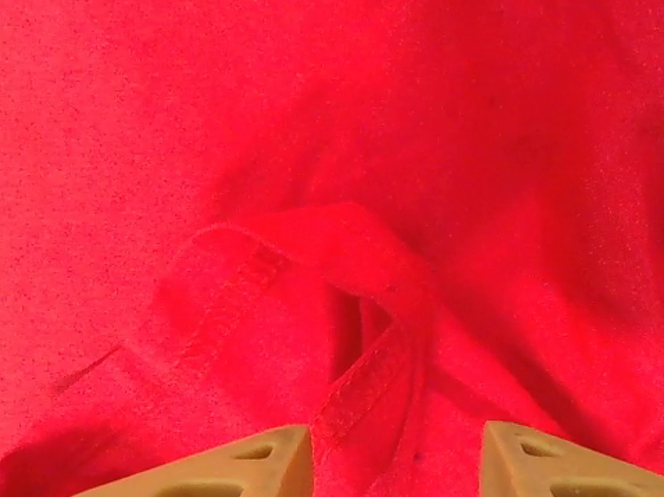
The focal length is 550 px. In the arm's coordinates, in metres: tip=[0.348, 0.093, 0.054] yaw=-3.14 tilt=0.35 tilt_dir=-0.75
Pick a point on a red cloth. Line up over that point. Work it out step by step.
Red cloth: pixel (498, 168)
Where the gripper would land: (437, 366)
Offset right in the picture: about 0.011 m
Offset up in the picture: about 0.045 m
Picture right, in the arm's axes = (cos(yaw), sin(yaw)) = (cos(-3.14), sin(-3.14)) = (-1.000, -0.002)
Picture up, in the arm's axes = (-sin(yaw), cos(yaw)) = (0.002, -1.000)
Move = offset right * picture right + offset up * picture up = 0.011 * (-1.000, -0.002) + 0.045 * (0.002, -1.000) = (-0.011, -0.045) m
Target = tip + move = (0.348, 0.093) + (-0.011, -0.045) = (0.337, 0.048) m
Length of the move = sqrt((-0.011)^2 + (-0.045)^2) = 0.046 m
Lined up before moving (within 0.02 m)? 0.046 >= 0.02, so no
